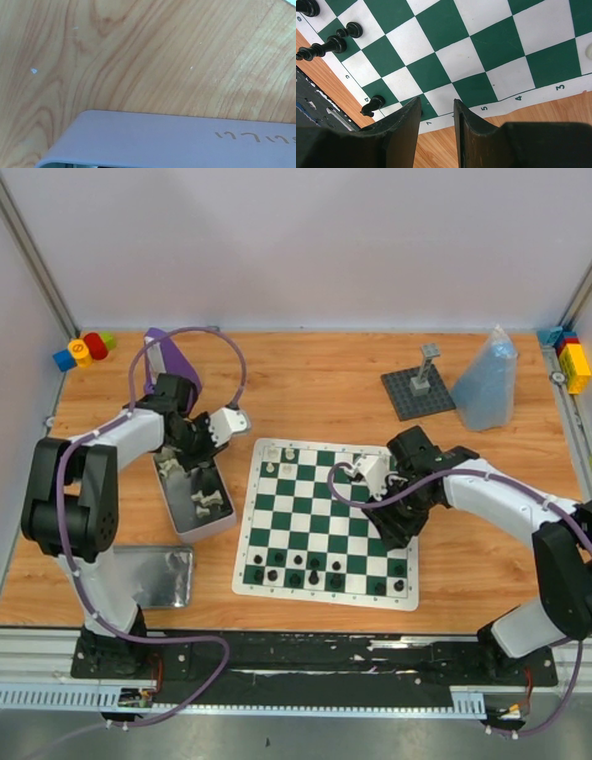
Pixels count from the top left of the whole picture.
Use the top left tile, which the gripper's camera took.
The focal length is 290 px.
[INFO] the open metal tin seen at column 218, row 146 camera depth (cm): 11.5
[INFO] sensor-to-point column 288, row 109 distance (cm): 14.0
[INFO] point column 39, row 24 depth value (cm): 14.0
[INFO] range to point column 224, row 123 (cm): 13.9
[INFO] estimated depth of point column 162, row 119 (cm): 13.9
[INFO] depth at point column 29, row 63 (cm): 14.5
